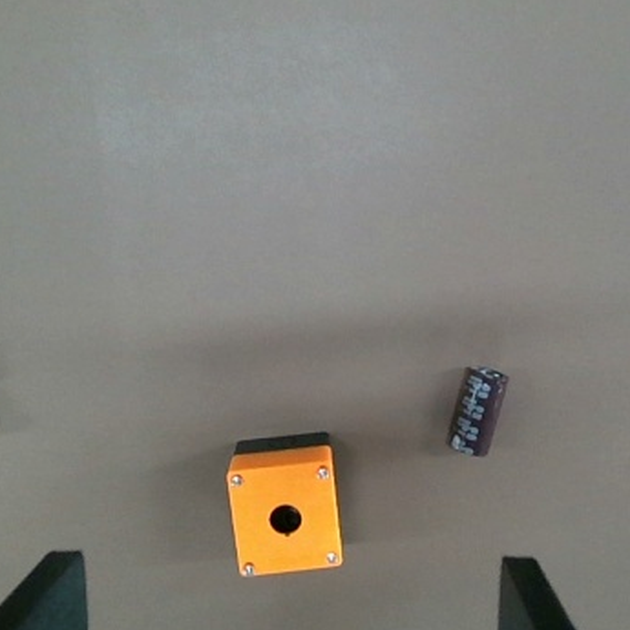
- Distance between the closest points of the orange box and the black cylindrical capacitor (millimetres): 90
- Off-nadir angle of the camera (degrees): 10
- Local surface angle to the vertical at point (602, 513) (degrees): 90
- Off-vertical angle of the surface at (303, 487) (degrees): 88
